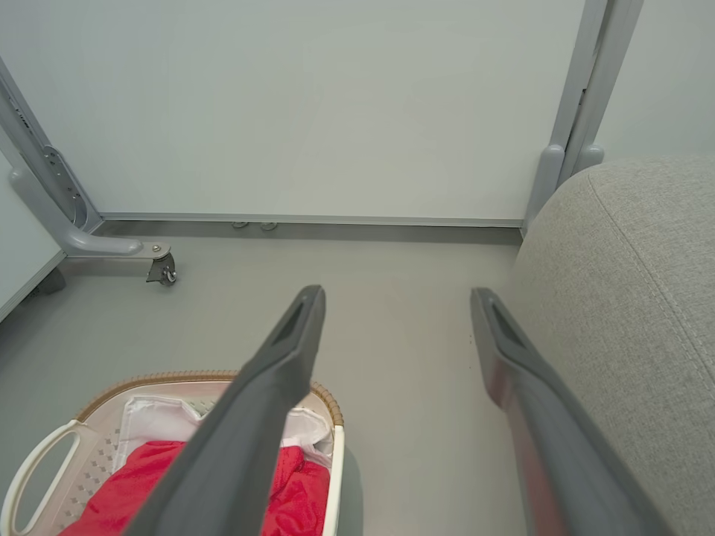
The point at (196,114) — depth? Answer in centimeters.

about 65.9 cm

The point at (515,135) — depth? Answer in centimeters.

about 60.7 cm

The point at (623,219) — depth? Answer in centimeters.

about 29.7 cm

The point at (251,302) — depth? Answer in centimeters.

about 71.3 cm

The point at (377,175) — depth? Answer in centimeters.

about 69.4 cm

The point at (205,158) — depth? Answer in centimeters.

about 71.7 cm

